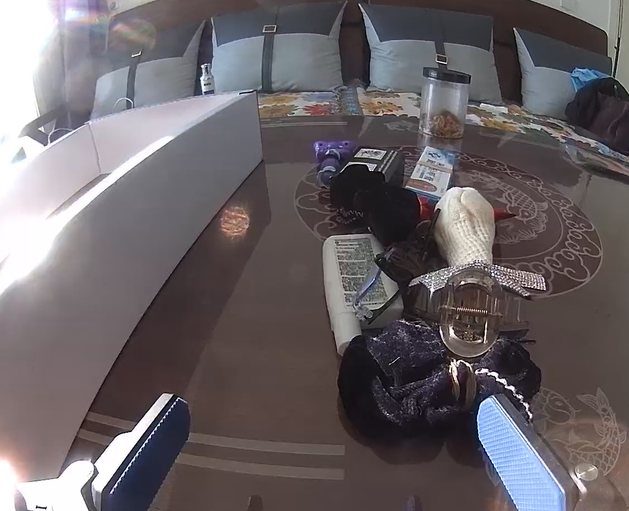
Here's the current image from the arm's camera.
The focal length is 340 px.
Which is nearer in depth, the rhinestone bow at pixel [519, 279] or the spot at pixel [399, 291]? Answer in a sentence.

Looking at the rhinestone bow at pixel [519, 279] and the spot at pixel [399, 291], the camera sits closer to the rhinestone bow at pixel [519, 279].

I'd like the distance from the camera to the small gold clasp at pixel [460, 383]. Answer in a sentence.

Relative to the camera, the small gold clasp at pixel [460, 383] sits at a depth of 14 centimetres.

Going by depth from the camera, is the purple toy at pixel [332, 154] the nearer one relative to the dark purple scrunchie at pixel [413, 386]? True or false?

False

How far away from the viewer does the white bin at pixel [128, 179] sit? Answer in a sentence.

From the viewpoint of this photo, the white bin at pixel [128, 179] is 21 centimetres away.

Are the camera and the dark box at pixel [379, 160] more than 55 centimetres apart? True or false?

False

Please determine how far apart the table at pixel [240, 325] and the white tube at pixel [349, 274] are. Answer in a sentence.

A string stretched from the table at pixel [240, 325] to the white tube at pixel [349, 274] would measure 8 centimetres.

